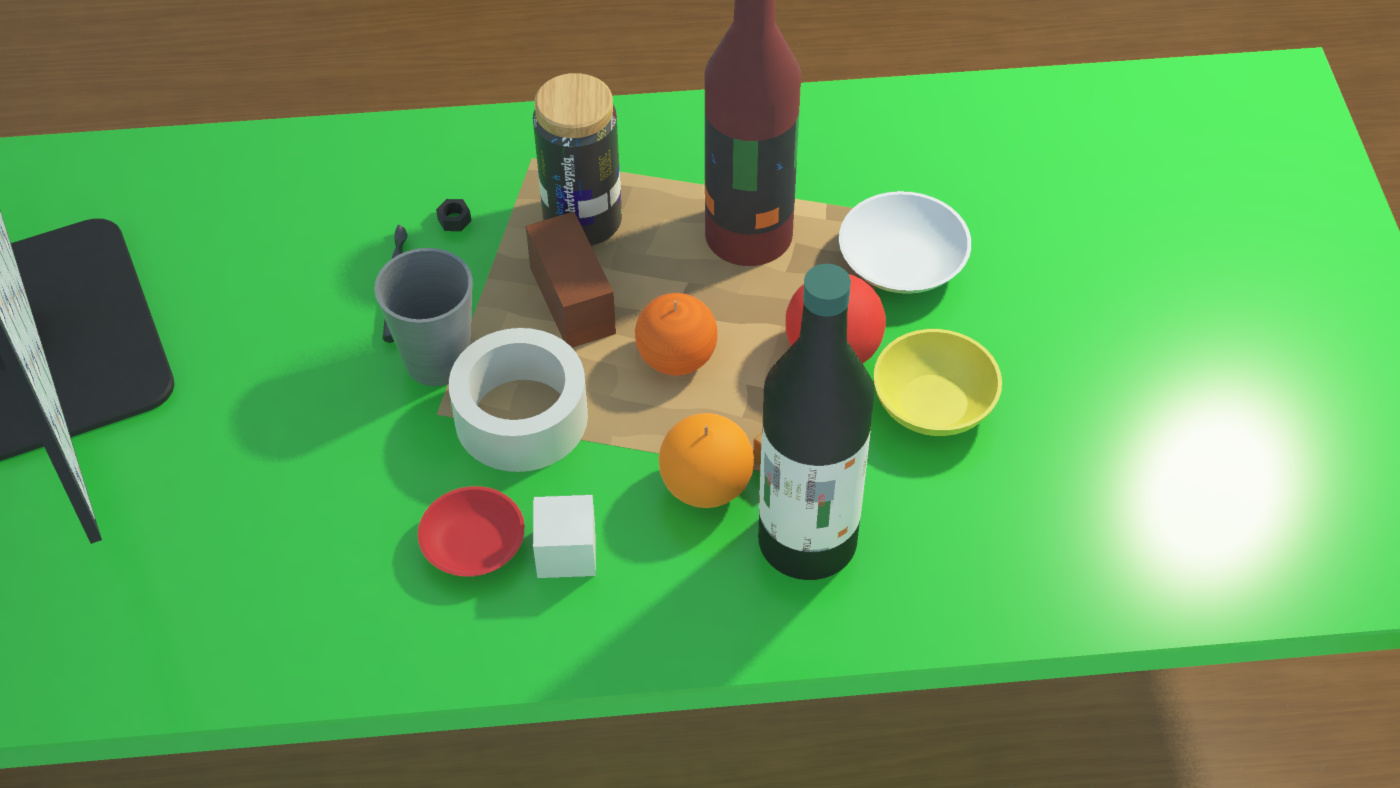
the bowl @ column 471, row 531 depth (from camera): 1.45 m
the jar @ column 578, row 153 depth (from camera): 1.53 m
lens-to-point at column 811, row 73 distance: 2.82 m
